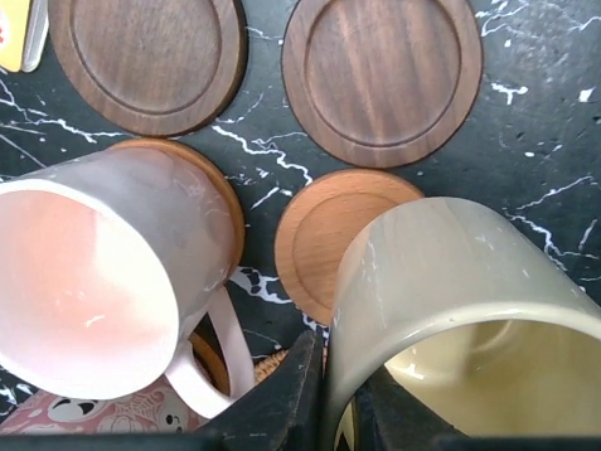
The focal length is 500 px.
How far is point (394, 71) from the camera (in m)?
0.22
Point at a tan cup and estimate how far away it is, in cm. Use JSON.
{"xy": [450, 301], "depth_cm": 10.4}
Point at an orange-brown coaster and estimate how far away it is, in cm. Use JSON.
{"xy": [324, 217], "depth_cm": 24.9}
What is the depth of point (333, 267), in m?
0.26
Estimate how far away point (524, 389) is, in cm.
16.7
